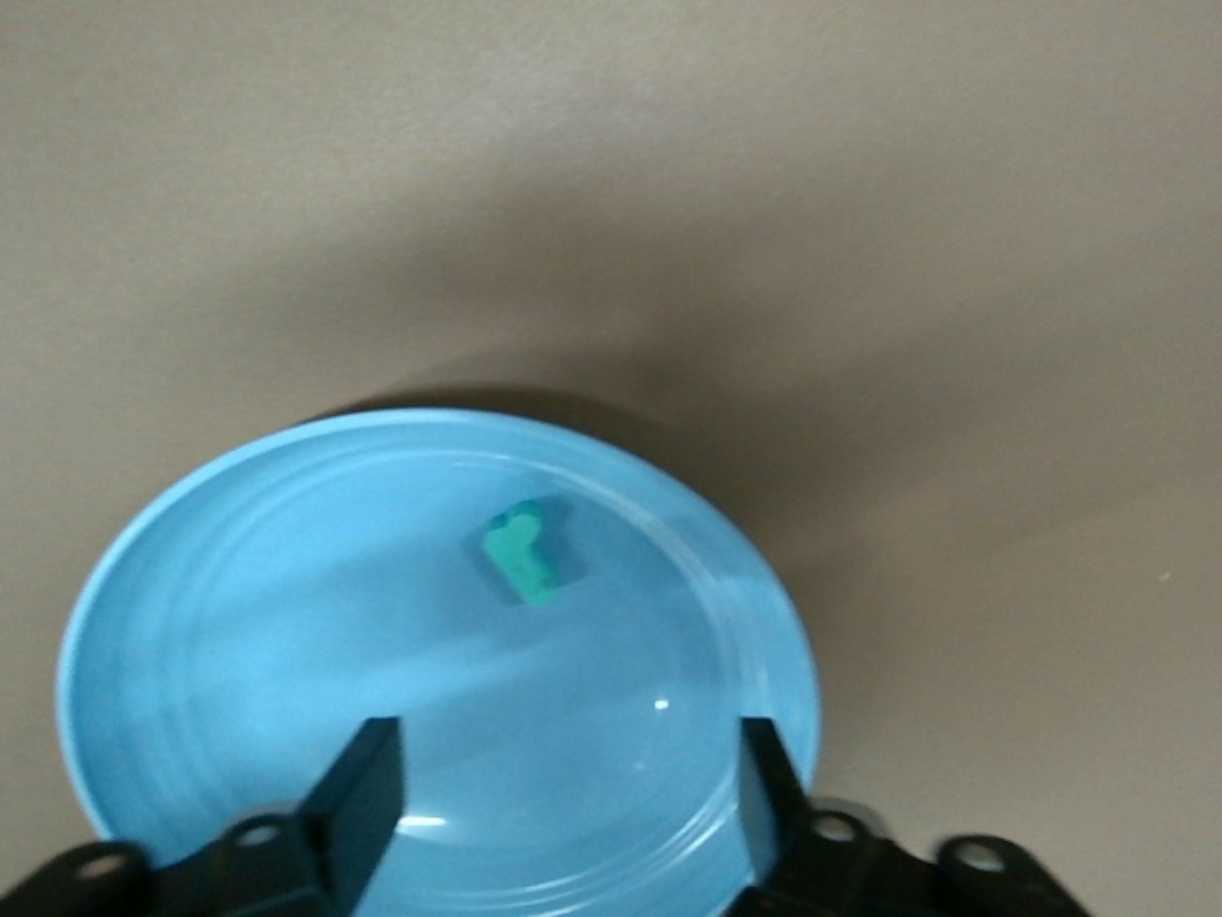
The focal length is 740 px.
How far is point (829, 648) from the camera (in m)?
0.223
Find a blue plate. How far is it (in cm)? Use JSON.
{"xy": [312, 587], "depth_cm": 20.0}
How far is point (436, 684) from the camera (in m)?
0.214
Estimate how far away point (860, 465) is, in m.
0.202
